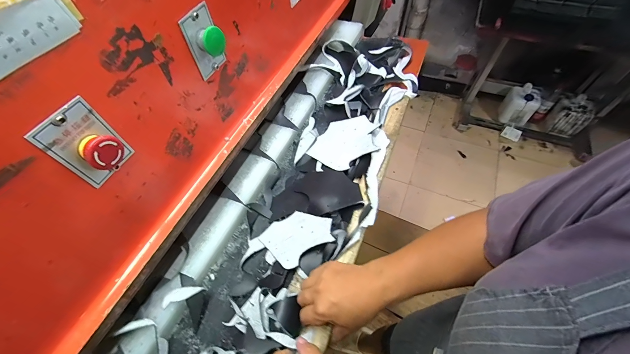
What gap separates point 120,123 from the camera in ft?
1.04

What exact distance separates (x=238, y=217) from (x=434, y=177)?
1508 mm

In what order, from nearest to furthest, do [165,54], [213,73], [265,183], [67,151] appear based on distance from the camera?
[67,151], [165,54], [213,73], [265,183]

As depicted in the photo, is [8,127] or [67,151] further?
[67,151]

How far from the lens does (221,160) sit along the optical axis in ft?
1.62

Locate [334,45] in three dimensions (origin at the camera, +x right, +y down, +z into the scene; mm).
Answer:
(54, -366, 745)

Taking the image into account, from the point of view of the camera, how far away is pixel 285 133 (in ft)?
2.01

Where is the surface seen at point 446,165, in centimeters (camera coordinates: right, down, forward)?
(86.1, -7.7, 175.3)

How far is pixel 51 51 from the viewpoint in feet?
0.79

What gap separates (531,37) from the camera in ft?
4.18

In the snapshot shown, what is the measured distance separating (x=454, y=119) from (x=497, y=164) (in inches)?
18.27

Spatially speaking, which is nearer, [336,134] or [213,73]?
[213,73]

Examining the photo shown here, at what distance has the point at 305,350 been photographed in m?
0.34

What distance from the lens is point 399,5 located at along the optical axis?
177.1cm

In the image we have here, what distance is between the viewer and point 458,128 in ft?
6.36

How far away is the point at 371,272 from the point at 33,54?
403 millimetres

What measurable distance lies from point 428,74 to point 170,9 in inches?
26.98

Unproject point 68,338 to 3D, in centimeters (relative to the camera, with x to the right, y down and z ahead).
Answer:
(-31.1, 20.4, 33.7)

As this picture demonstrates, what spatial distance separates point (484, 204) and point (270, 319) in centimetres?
160.7

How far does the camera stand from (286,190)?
1.817 feet

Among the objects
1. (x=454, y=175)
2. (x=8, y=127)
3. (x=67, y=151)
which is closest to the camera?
(x=8, y=127)

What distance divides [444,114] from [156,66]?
205.9cm

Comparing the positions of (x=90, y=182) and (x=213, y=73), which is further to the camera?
(x=213, y=73)
